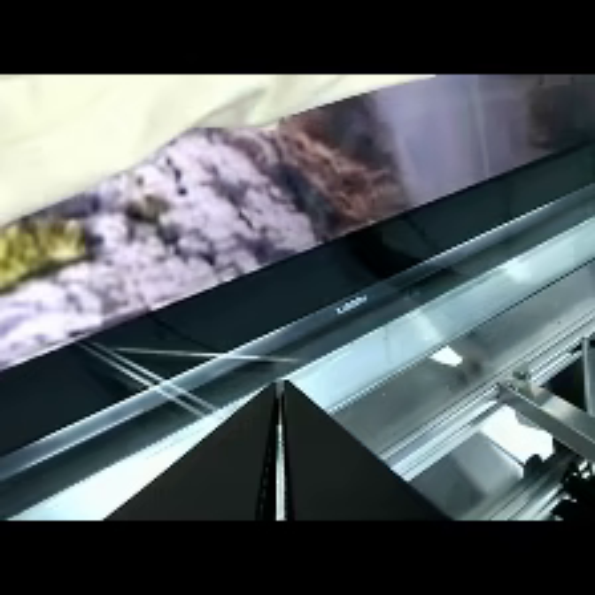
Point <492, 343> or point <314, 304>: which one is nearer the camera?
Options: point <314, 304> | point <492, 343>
point <314, 304>
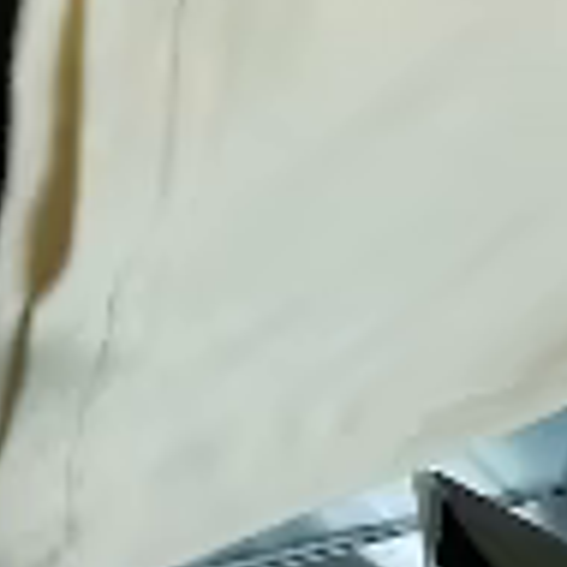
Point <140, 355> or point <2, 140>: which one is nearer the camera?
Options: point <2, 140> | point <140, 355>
point <2, 140>
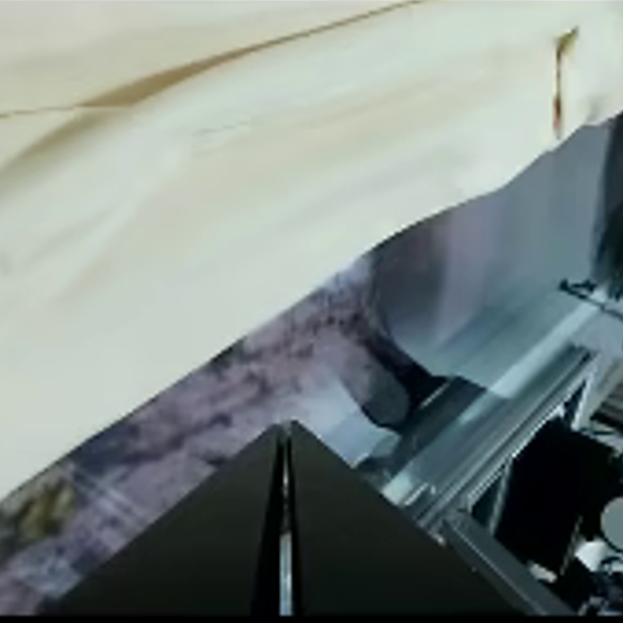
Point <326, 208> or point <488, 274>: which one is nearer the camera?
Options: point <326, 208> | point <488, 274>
point <326, 208>
